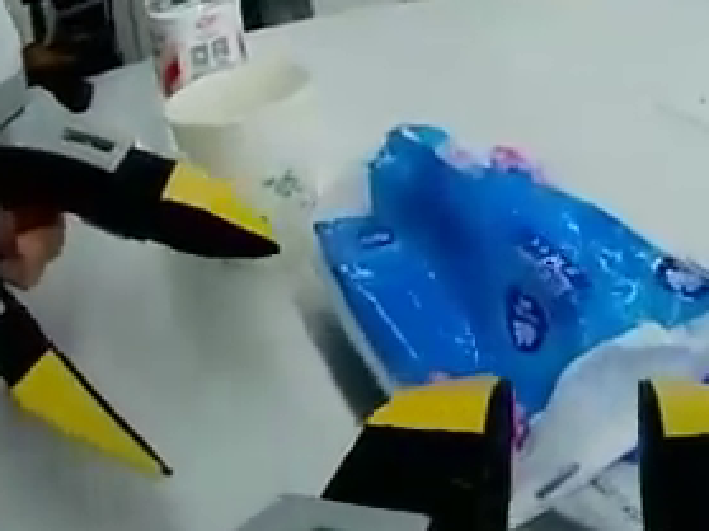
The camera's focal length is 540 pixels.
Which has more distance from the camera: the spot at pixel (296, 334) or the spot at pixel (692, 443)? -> spot at pixel (296, 334)
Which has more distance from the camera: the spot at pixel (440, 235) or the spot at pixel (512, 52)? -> spot at pixel (512, 52)
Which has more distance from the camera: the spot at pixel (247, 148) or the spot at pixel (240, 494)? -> spot at pixel (247, 148)
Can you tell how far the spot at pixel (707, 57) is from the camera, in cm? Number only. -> 42.0
